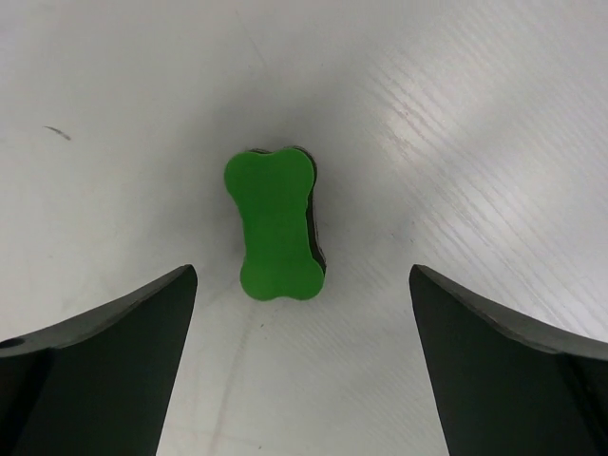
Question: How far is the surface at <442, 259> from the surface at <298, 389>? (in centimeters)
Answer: about 10.9 cm

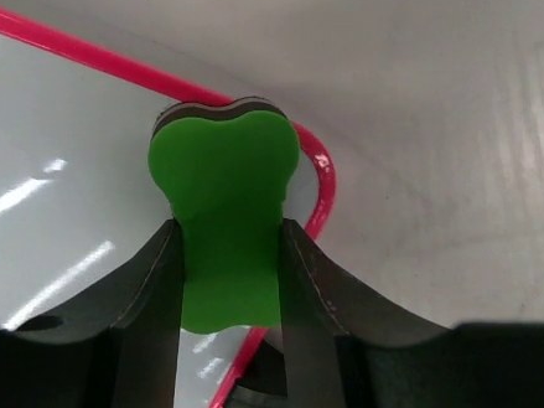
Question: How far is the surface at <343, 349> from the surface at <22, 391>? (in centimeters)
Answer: about 3.8 cm

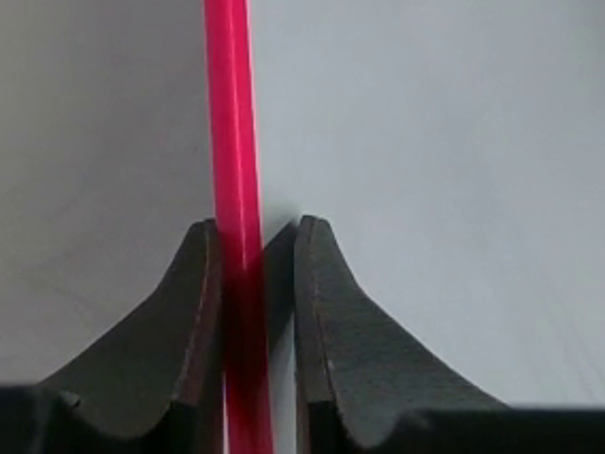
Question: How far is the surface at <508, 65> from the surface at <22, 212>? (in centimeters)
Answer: about 18.9 cm

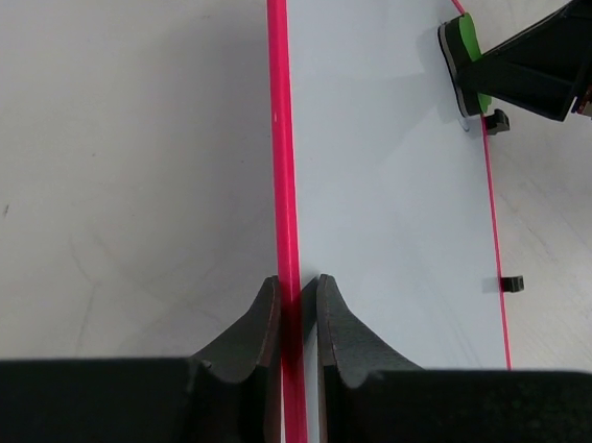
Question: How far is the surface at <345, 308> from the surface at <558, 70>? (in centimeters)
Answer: about 24.4 cm

